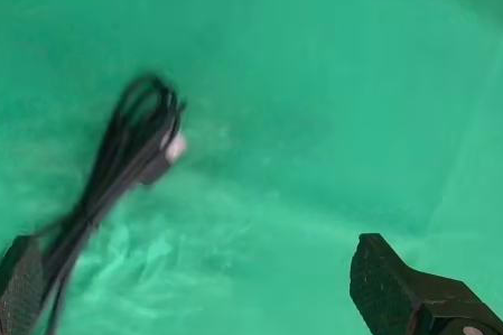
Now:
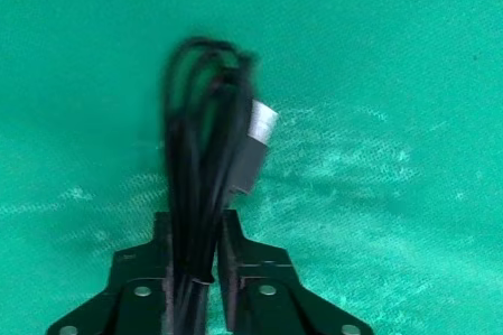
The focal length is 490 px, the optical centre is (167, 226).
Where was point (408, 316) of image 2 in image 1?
[235, 250]
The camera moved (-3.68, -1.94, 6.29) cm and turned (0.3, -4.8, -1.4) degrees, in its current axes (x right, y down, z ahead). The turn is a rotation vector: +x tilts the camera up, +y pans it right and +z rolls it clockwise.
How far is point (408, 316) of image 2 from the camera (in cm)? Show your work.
In image 1: (235, 250)
Lens distortion: small
Without the rotation = (235, 250) rotated by (-0.3, 4.8, 1.4) degrees = (277, 255)
Shift in x = 277 - 408 = -131 px
Pixels from centre = 277 - 167 = 110 px
Depth = (focal length · move right - pixels from centre · move ahead) / shift = (490 · (-3.68) - 110 · 6.29) / (-131) = (-1803.2 - 691.9) / (-131) = -2495.1 / (-131) = 19.0 cm
